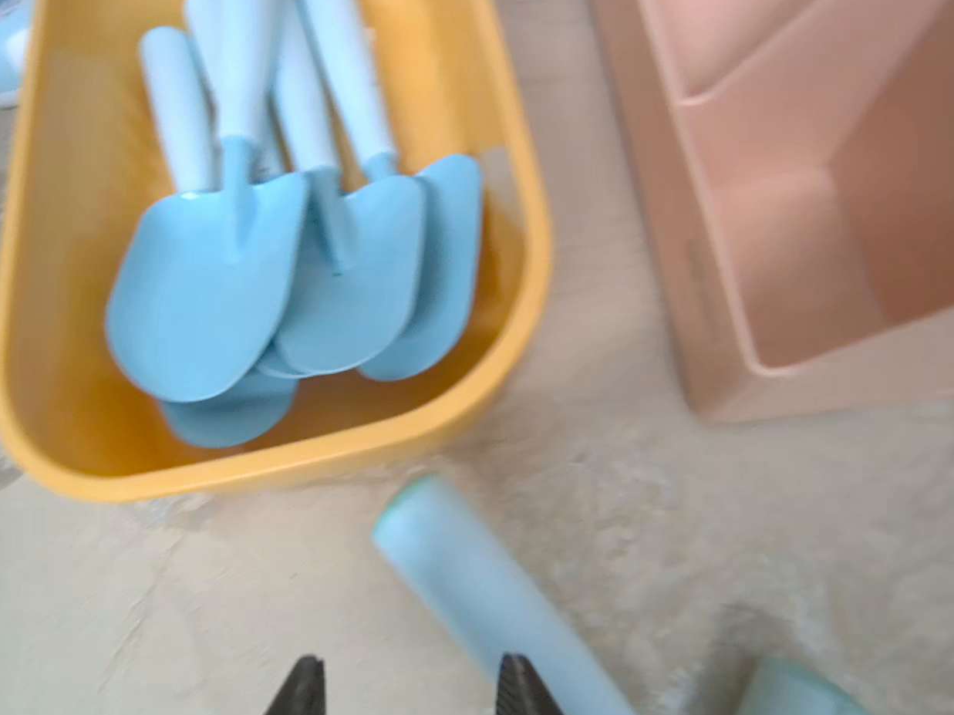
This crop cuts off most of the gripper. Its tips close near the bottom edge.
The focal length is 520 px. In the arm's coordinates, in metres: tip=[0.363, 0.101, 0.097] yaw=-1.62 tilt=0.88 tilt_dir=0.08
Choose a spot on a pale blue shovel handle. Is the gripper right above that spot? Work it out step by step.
Pale blue shovel handle: pixel (477, 585)
Where the gripper would land: (452, 674)
Error right in the image ≈ 0.011 m
Error up in the image ≈ 0.022 m
Image right, in the arm's axes = (cos(yaw), sin(yaw)) = (cos(-1.62), sin(-1.62)) = (-0.049, -0.999)
Image up, in the arm's axes = (-sin(yaw), cos(yaw)) = (0.999, -0.049)
Move = error right × image right + error up × image up = 0.011 × (-0.049, -0.999) + 0.022 × (0.999, -0.049) = (0.021, -0.012) m
Target = tip + move = (0.363, 0.101) + (0.021, -0.012) = (0.384, 0.089) m
Distance to move = √(0.021² + (-0.012)²) = 0.024 m
Lined up (within 0.02 m)? 0.024 ≥ 0.02, so no
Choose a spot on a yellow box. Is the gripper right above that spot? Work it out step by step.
Yellow box: pixel (22, 263)
Where the gripper would land: (452, 674)
Error right in the image ≈ -0.129 m
Error up in the image ≈ 0.112 m
Image right, in the arm's axes = (cos(yaw), sin(yaw)) = (cos(-1.62), sin(-1.62)) = (-0.049, -0.999)
Image up, in the arm's axes = (-sin(yaw), cos(yaw)) = (0.999, -0.049)
Move = error right × image right + error up × image up = -0.129 × (-0.049, -0.999) + 0.112 × (0.999, -0.049) = (0.118, 0.123) m
Target = tip + move = (0.363, 0.101) + (0.118, 0.123) = (0.481, 0.224) m
Distance to move = √(0.118² + 0.123²) = 0.170 m
Lined up (within 0.02 m)? 0.170 ≥ 0.02, so no
